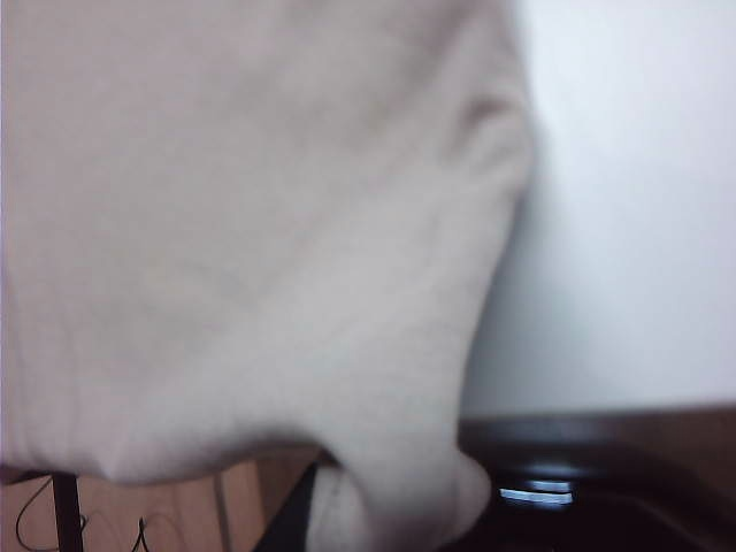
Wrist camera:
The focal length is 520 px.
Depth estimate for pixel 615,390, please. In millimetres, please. 95 mm
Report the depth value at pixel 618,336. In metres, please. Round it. 0.10 m
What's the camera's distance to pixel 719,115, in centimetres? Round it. 9 cm
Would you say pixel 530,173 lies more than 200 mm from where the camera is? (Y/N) N
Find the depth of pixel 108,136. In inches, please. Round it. 8 in
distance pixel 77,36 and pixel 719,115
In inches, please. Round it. 9 in
